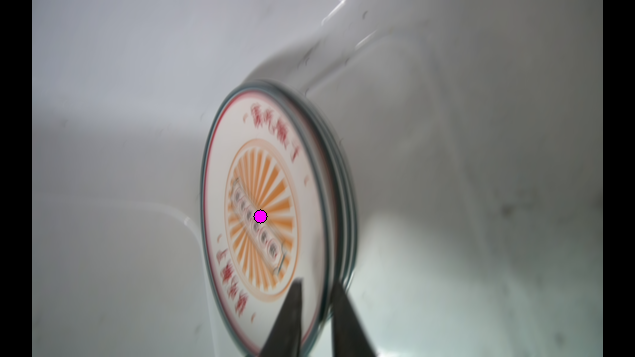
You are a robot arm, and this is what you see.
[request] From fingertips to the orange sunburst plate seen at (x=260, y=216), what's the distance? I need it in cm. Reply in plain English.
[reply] Distance from the fingertips to the orange sunburst plate seen at (x=260, y=216): 7.3 cm.
